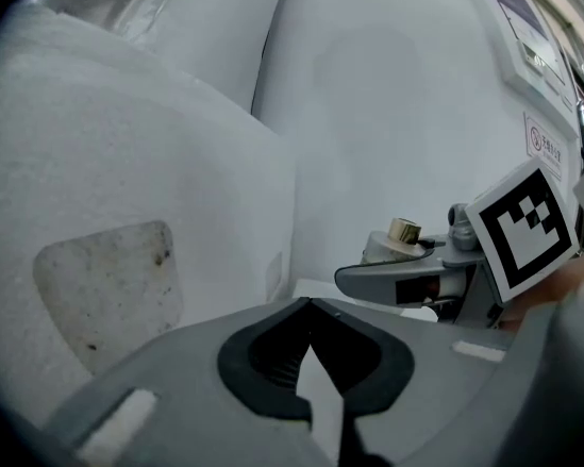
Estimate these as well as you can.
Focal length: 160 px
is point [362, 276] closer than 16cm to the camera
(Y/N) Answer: Y
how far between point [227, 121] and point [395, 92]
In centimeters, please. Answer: My estimate is 28.6cm.
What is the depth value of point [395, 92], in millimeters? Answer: Estimated at 180mm.
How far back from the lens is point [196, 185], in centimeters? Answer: It's roughly 7.9cm from the lens.
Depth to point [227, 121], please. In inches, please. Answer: Somewhere near 3.6in.
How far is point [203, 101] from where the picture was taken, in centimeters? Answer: I'd estimate 6.9cm.
